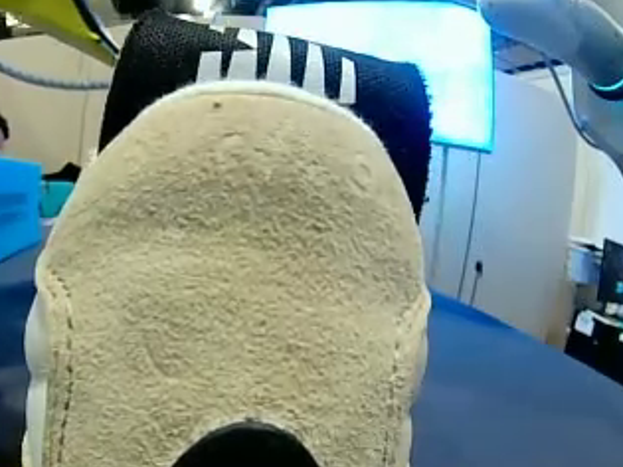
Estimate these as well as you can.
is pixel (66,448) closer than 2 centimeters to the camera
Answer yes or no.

No.

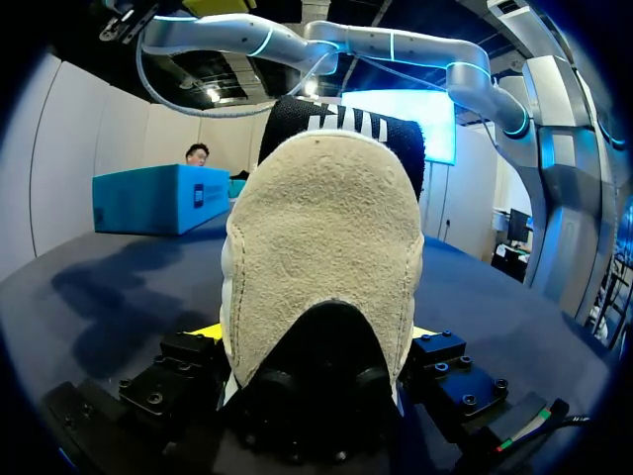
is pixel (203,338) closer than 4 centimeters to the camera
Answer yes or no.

No.

